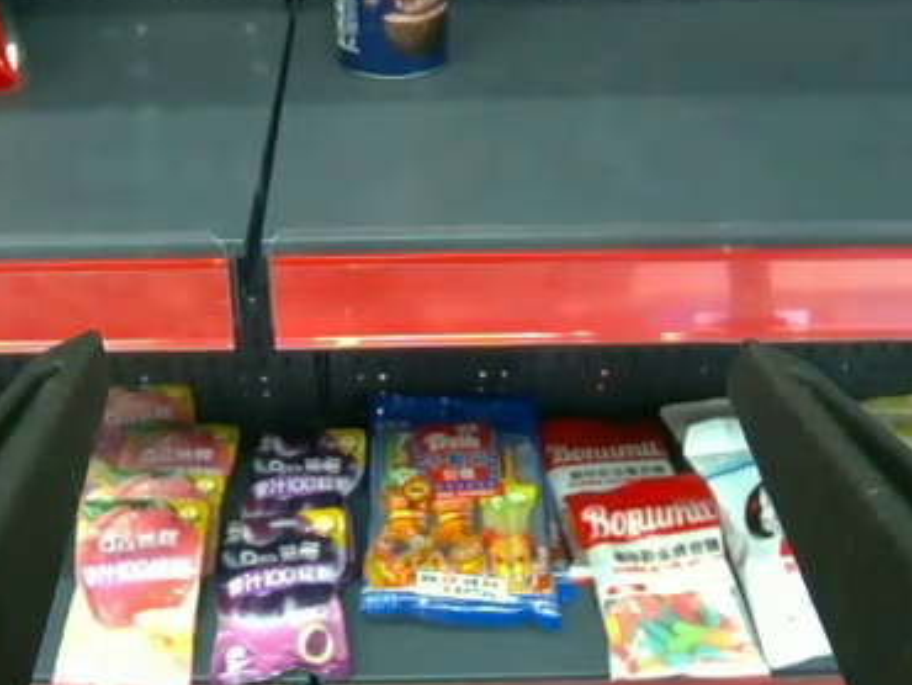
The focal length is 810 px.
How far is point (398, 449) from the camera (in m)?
0.737
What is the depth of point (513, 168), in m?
0.383
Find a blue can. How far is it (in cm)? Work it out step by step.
Pixel: (400, 3)
Edges: (336, 11), (447, 11)
Size in the image = 447 - 336 = 111 px
Physical size ≈ 6.2 cm
Depth = focal length · physical size / size in the image = 810 · 6.2 / 111 = 45.2 cm
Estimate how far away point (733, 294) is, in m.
0.340
